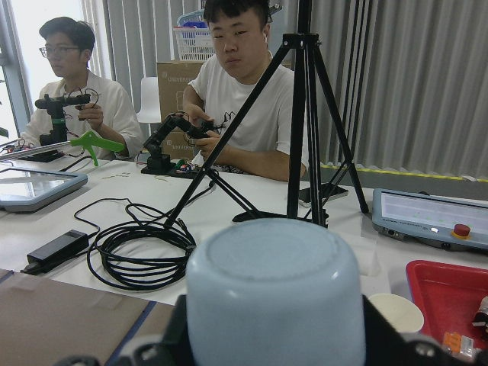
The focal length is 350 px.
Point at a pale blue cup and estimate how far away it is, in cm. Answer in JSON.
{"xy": [273, 297], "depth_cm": 9.5}
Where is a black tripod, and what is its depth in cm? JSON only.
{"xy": [309, 61], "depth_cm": 55.0}
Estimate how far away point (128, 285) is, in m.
0.622
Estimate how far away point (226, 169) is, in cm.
125.0
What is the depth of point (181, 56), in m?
2.592
